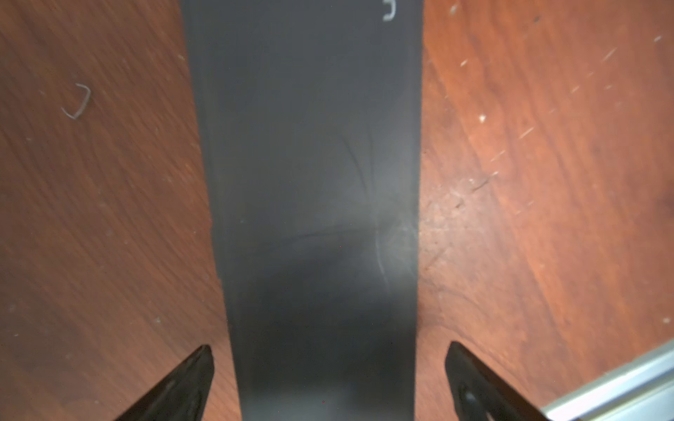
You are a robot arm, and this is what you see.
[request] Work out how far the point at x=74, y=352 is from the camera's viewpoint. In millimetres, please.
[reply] approximately 121 millimetres
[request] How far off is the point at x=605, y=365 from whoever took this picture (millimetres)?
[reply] approximately 121 millimetres
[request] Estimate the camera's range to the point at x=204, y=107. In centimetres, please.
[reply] approximately 9.5 centimetres
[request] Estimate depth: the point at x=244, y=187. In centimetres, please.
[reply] approximately 10.2 centimetres
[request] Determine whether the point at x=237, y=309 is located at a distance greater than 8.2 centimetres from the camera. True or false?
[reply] true
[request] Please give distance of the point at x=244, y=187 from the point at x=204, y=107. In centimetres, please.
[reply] approximately 3.3 centimetres
